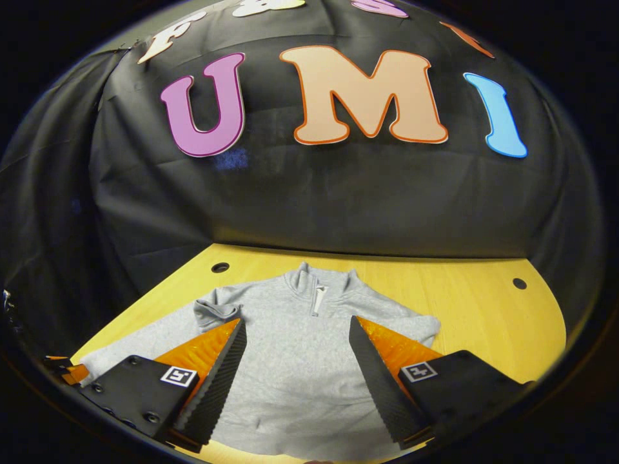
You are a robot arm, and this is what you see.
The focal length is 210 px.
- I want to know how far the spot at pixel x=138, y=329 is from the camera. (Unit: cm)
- The camera is 26.9 cm from the spot at pixel x=138, y=329.
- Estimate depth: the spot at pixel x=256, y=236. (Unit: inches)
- Close to 23.3 in.
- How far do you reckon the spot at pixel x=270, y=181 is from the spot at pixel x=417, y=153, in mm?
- ~360 mm
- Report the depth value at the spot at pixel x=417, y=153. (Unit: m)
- The depth is 0.391 m.
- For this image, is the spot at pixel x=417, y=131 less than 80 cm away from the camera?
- Yes.
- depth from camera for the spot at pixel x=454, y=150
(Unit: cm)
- About 36.1 cm from the camera.
